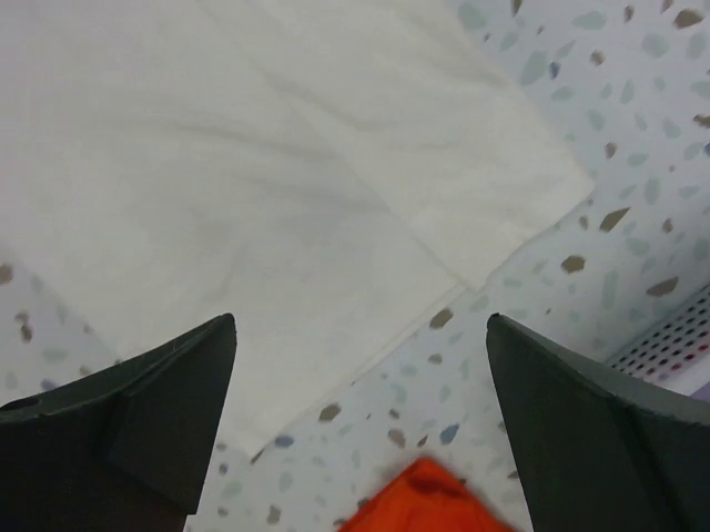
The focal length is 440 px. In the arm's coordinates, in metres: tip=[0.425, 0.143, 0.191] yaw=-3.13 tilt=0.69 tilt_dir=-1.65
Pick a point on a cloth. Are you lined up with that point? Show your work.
Cloth: pixel (183, 187)
Going straight down, the gripper lands at: (344, 251)
Offset right in the picture ≈ -0.115 m
Offset up in the picture ≈ 0.048 m
Picture right, in the arm's axes = (cos(yaw), sin(yaw)) = (cos(-3.13), sin(-3.13)) = (-1.000, -0.012)
Picture up, in the arm's axes = (-sin(yaw), cos(yaw)) = (0.012, -1.000)
Move = offset right · picture right + offset up · picture up = -0.115 · (-1.000, -0.012) + 0.048 · (0.012, -1.000) = (0.116, -0.047) m
Goal = tip + move = (0.425, 0.143) + (0.116, -0.047) = (0.541, 0.096) m
Length of the move = √(0.116² + (-0.047)²) = 0.125 m
Lined up (within 0.02 m)? 0.125 ≥ 0.02, so no
